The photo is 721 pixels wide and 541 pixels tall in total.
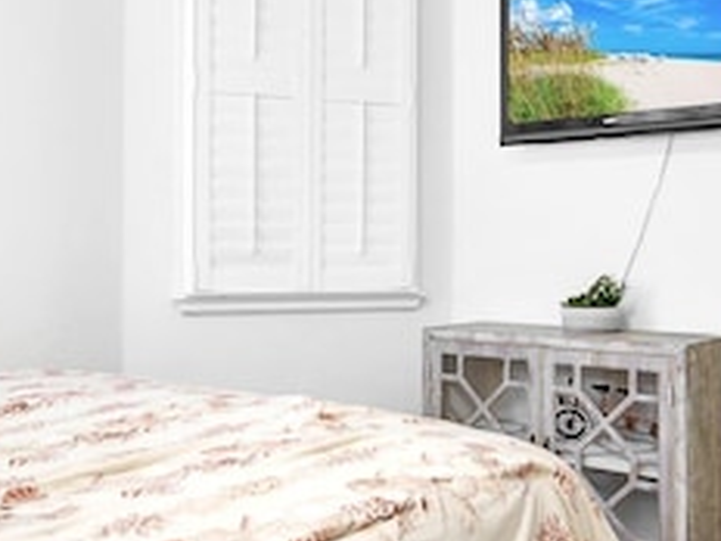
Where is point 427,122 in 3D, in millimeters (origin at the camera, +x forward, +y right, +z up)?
(3406, 263, 555)

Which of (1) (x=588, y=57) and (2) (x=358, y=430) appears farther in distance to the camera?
(1) (x=588, y=57)

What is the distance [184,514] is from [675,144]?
7.34 ft

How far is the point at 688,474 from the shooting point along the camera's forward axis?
2442mm

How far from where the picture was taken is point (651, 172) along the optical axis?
2907 mm

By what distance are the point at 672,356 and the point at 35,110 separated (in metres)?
2.00

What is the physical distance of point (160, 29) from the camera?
3098 mm

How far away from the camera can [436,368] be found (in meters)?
3.00

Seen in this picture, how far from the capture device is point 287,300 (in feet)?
10.5

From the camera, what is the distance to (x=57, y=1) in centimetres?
289

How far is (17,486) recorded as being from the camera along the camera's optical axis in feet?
4.09

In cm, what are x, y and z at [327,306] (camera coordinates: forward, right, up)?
(325, -10, -13)

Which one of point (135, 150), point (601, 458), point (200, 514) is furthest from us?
point (135, 150)

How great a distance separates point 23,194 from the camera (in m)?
2.82

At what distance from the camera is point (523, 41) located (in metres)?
3.16

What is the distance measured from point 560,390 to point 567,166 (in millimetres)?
850

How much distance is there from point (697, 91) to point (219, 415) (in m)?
1.85

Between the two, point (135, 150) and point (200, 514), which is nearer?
point (200, 514)

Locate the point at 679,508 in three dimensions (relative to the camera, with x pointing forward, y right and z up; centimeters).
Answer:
(244, 89, -66)

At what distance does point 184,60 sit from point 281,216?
1.96 feet

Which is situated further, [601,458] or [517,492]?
[601,458]

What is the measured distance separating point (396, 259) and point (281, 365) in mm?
557

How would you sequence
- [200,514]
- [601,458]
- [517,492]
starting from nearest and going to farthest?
[200,514] → [517,492] → [601,458]
